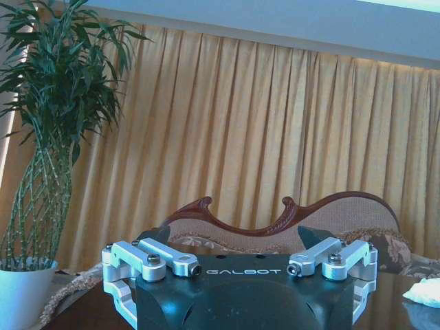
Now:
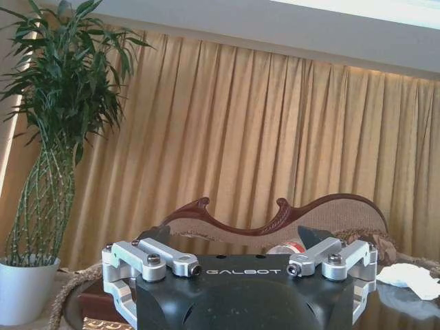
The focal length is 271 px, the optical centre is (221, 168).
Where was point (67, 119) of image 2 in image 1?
[62, 117]
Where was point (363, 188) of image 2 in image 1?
[372, 185]
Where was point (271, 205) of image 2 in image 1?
[277, 204]
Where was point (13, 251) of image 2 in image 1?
[7, 255]
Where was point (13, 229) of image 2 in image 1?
[7, 232]
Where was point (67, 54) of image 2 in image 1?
[61, 49]
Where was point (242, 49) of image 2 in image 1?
[245, 42]
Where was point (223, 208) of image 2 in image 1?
[226, 208]
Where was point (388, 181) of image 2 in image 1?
[398, 177]
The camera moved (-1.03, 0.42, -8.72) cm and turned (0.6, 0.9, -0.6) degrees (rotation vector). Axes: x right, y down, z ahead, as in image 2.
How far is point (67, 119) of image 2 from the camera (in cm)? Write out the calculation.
Match in image 1: (62, 117)
Lens distortion: small
With the camera's turn undone = (62, 117) rotated by (-0.6, -0.9, 0.6) degrees = (57, 118)
Shift in x = 57 - 67 = -10 px
Pixels from centre = 57 - 221 = -164 px
Depth = (focal length * move right - pixels from centre * move ahead) / shift = (271 * (-1.03) - (-164) * (-8.72)) / (-10) = (-279.13 - 1430.08) / (-10) = -1709.21 / (-10) = 170.9 cm
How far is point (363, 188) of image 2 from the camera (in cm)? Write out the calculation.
Match in image 1: (372, 185)
Lens distortion: small
With the camera's turn undone = (372, 185) rotated by (-0.6, -0.9, 0.6) degrees = (366, 189)
Shift in x = 366 - 363 = 3 px, too small to triangulate
Depth by eye: about 255.6 cm
